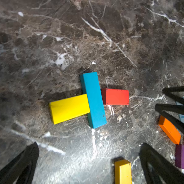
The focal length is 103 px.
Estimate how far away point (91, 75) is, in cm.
18.2
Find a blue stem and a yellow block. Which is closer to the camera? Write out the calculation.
Blue stem: at (93, 99), depth ≈ 17.9 cm
Yellow block: at (69, 108), depth ≈ 15.9 cm
Comparison: 15.9 < 17.9
Closer: yellow block
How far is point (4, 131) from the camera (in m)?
0.13
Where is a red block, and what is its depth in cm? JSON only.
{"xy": [115, 96], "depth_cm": 20.2}
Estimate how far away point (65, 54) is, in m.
0.18
